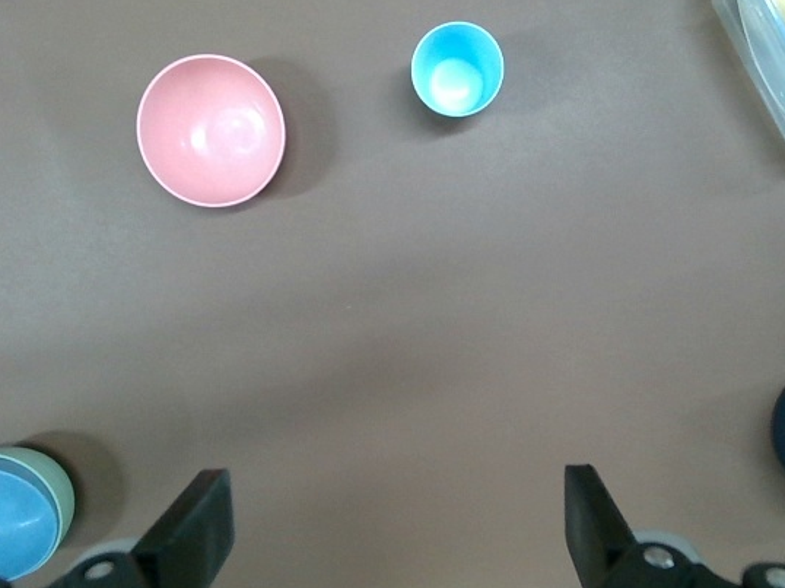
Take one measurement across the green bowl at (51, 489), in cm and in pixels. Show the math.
Physical span ≈ 13.1 cm
Opposite edges: (21, 447), (21, 577)
Span in pixels = 577 − 447 = 130 px
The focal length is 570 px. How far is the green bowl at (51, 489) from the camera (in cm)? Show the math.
Depth = focal length × physical span ÷ span in pixels = 570 × 13.1 ÷ 130 = 57.4 cm
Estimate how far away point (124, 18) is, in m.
0.546
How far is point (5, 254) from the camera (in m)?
0.583
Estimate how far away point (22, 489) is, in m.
0.565
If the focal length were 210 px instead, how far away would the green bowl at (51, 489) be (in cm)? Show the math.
Depth = focal length × physical span ÷ span in pixels = 210 × 13.1 ÷ 130 = 21.2 cm
